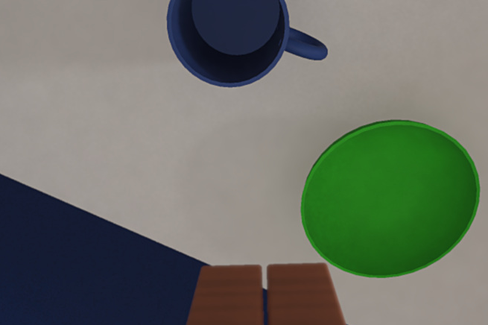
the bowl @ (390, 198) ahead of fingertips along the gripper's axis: 36.3 cm
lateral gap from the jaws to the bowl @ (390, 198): 13.4 cm right
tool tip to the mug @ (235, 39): 36.2 cm
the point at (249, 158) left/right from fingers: 0.9 cm left
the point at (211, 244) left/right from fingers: 5.1 cm left
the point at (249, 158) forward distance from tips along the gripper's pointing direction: 36.8 cm
